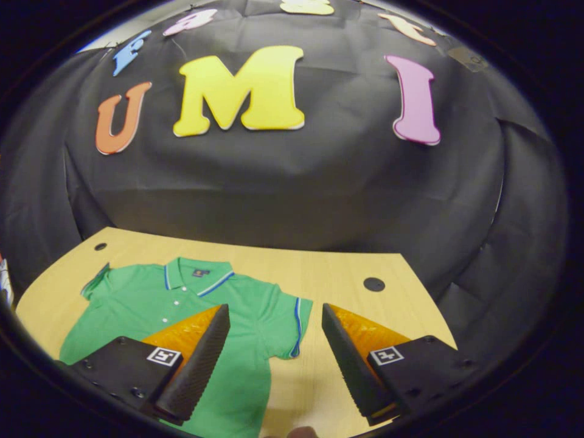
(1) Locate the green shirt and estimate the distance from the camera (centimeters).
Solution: (249,316), 30.7cm
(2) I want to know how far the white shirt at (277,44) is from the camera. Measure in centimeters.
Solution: not in frame
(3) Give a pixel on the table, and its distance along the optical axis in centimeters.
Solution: (347,267), 47.2cm
